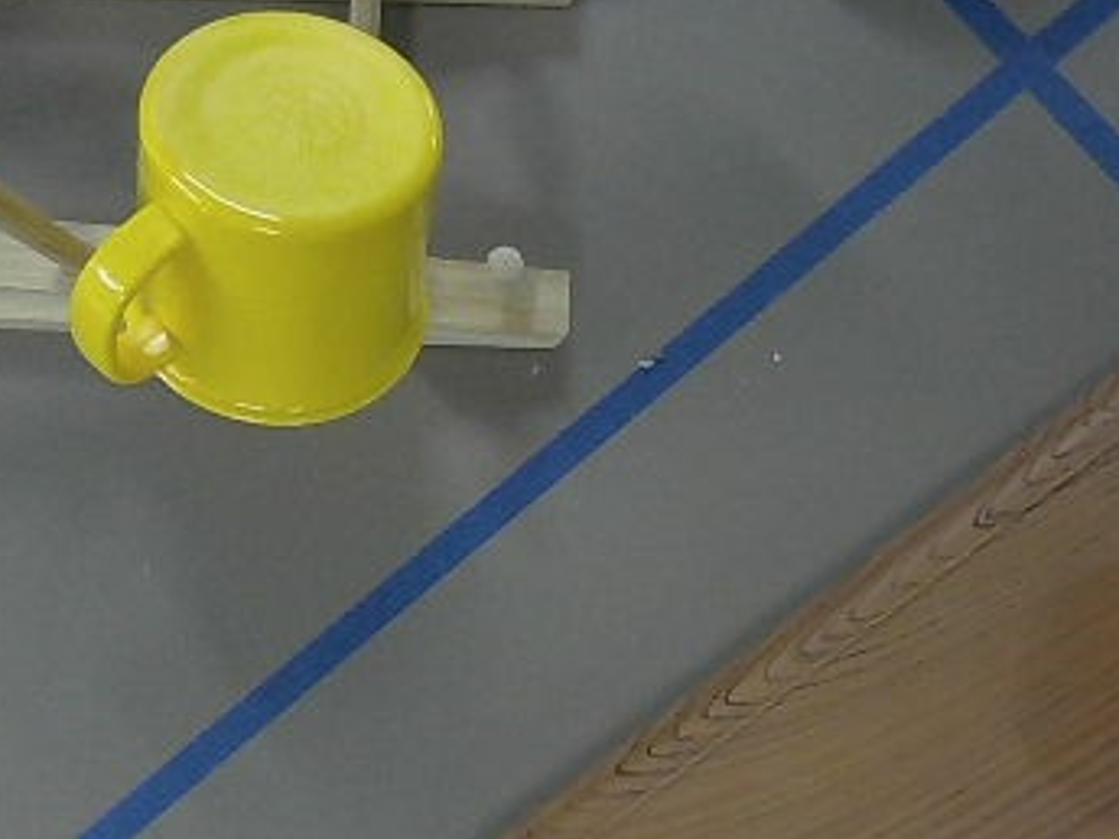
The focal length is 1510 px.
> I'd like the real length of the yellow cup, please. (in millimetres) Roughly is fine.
roughly 95 millimeters
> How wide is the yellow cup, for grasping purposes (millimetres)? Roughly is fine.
roughly 66 millimeters
